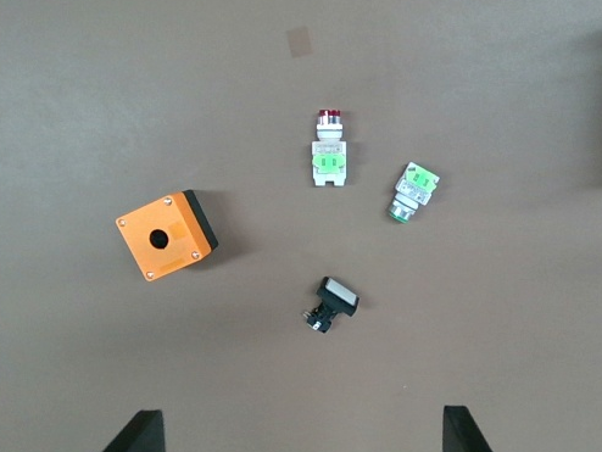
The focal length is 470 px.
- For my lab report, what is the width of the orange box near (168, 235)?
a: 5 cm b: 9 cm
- b
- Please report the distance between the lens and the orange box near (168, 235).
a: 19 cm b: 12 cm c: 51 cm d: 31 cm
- c
